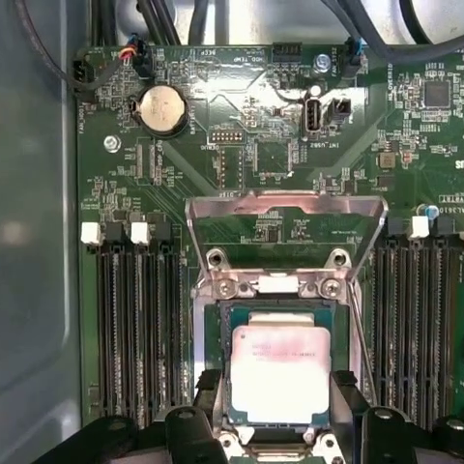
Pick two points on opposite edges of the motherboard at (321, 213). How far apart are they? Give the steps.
True size ≈ 16.9 cm
Endpoints: (321, 45), (321, 426)
Apparent size = 426 - 45 = 381 px
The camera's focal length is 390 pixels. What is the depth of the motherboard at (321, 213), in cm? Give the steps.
Distance = focal length × true size / apparent size = 390 × 16.9 / 381 = 17.3 cm
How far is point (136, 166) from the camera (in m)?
0.172
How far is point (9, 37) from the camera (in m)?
0.128
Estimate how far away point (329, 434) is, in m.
0.169
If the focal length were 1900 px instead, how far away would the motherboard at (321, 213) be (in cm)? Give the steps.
Distance = focal length × true size / apparent size = 1900 × 16.9 / 381 = 84.3 cm
